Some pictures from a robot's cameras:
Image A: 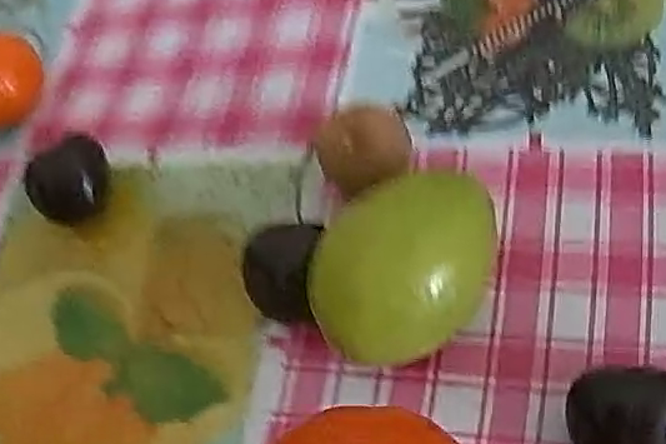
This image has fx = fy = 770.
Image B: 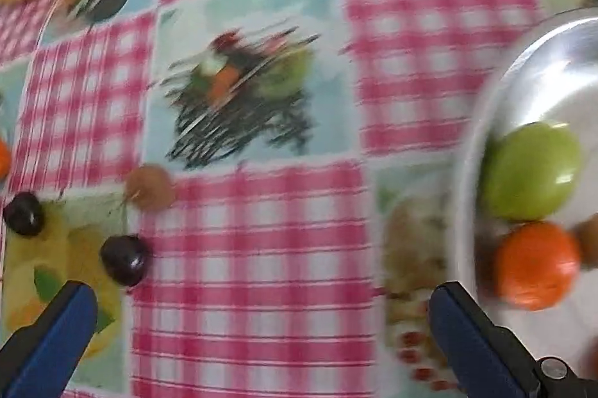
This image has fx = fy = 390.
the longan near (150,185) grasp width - 1 inch
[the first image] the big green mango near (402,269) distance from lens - 7 inches
